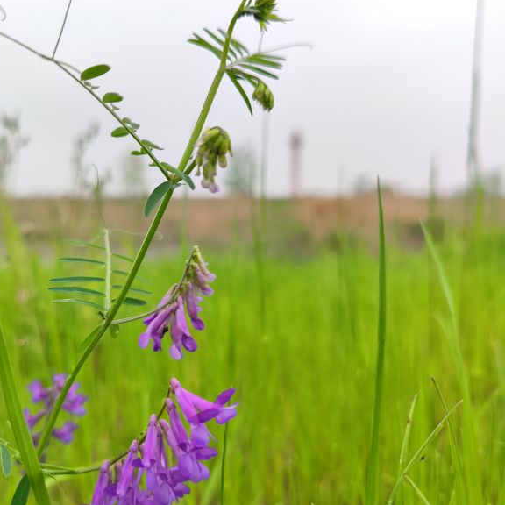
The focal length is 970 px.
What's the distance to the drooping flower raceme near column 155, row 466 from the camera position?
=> 217 millimeters
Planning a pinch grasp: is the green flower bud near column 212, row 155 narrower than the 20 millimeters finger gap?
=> yep
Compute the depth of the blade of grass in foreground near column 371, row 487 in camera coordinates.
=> 210 millimeters
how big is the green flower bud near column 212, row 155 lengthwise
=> 13 millimeters
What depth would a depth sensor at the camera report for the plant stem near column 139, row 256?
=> 203 millimeters
